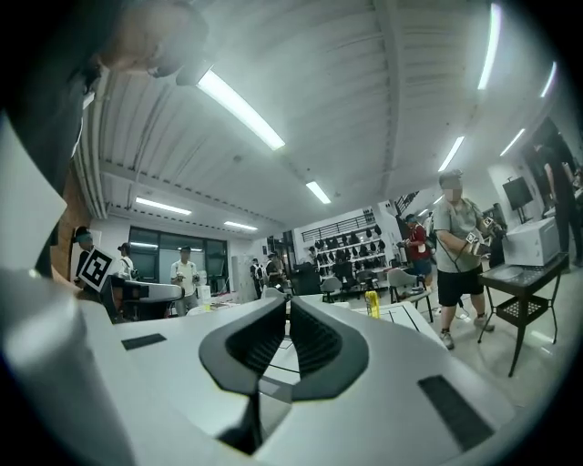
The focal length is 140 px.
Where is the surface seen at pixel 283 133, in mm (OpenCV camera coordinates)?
(-118, -1511, 1888)

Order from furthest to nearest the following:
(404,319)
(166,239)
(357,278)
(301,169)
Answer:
1. (166,239)
2. (357,278)
3. (301,169)
4. (404,319)

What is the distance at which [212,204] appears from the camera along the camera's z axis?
3.344 metres

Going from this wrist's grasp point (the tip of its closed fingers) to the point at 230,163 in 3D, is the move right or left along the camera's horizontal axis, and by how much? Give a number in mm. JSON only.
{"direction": "left", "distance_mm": 1142}

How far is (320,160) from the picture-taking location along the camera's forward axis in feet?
8.388

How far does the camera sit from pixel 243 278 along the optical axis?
16.847 feet

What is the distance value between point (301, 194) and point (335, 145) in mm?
1742

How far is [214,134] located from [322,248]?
399.4 centimetres

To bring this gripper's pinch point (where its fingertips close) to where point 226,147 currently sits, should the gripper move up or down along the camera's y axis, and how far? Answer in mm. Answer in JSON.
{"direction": "up", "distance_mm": 1418}

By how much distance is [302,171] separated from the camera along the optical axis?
9.323 feet

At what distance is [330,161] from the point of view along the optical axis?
102.40 inches

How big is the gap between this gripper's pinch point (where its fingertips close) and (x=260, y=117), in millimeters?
1690

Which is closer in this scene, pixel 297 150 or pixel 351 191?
pixel 297 150

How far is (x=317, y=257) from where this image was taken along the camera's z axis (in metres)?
4.369

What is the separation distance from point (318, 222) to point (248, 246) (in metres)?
3.086

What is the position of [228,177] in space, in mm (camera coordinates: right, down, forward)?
(-1338, -1134, 2677)

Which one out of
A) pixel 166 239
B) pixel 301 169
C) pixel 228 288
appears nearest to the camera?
pixel 301 169

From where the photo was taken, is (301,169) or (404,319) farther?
(301,169)

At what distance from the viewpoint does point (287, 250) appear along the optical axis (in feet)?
17.637

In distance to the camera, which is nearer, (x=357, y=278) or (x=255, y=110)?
(x=255, y=110)

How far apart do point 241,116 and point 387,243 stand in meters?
4.423

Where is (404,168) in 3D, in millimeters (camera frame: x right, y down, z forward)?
(2703, -1482, 2616)

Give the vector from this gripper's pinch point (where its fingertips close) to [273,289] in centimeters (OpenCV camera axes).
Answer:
(-33.1, 108.9, 240.9)

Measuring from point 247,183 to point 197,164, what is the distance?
1.155 m

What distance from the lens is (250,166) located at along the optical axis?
8.184 feet

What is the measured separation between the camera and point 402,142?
194.8 centimetres

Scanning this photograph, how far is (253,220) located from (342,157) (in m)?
3.442
